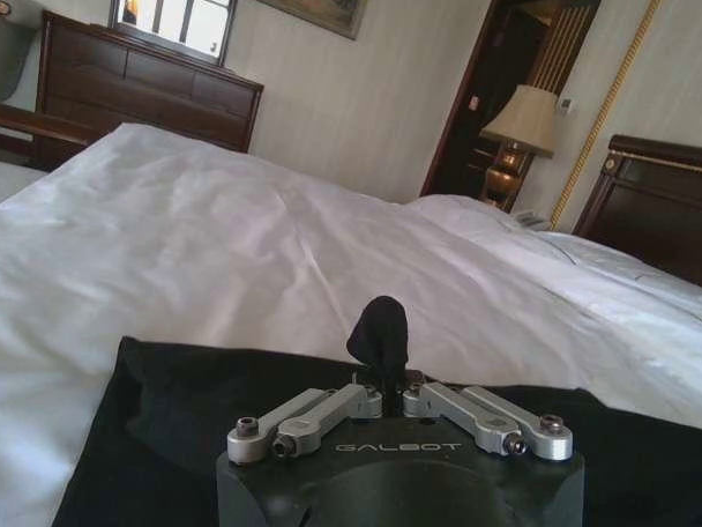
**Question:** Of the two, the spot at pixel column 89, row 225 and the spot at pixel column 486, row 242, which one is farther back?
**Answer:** the spot at pixel column 486, row 242

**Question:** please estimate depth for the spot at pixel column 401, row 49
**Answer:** approx. 3.481 metres

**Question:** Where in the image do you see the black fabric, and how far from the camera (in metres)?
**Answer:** column 149, row 443, 0.281 metres

